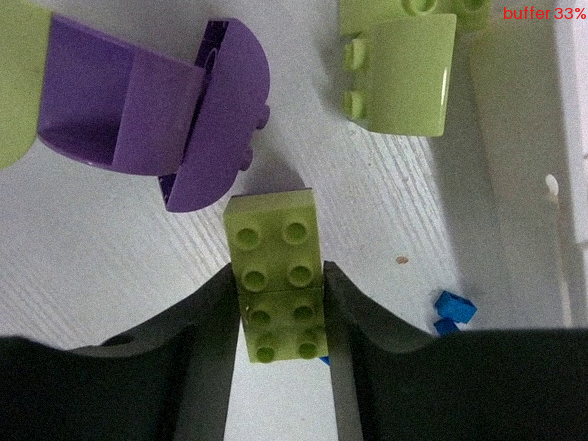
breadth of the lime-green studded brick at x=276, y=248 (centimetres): 3.1
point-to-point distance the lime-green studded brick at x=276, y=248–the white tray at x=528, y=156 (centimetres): 8.7
